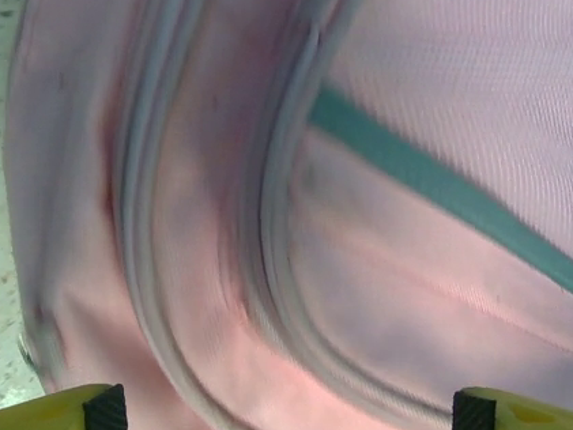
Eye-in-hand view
Q1. Depth of the spot at 165,396 from the viewer, in centimetres?
A1. 16.6

Q2. is the spot at 46,233 further away than 12cm from cam
(Y/N)
A2. Y

Q3. Between the spot at 46,233 and the spot at 124,127, what's the distance, in centimetres?
A3. 4.1

Q4. So how far away from us is the spot at 301,226 in this picture, in centimetres?
A4. 15.7

